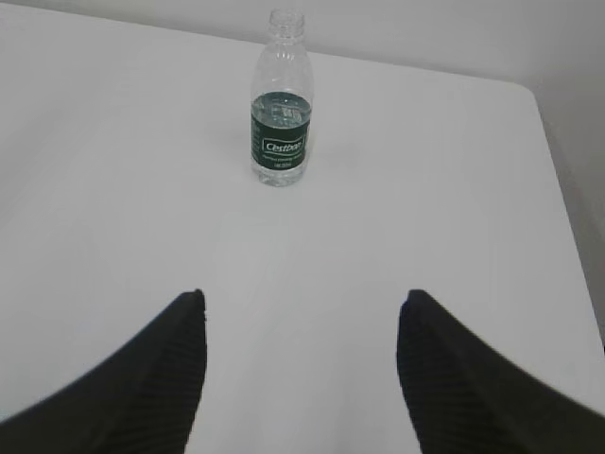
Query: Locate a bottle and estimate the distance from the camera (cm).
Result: (282, 103), 41.5 centimeters
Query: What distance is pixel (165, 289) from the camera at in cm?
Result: Approx. 39.5 centimeters
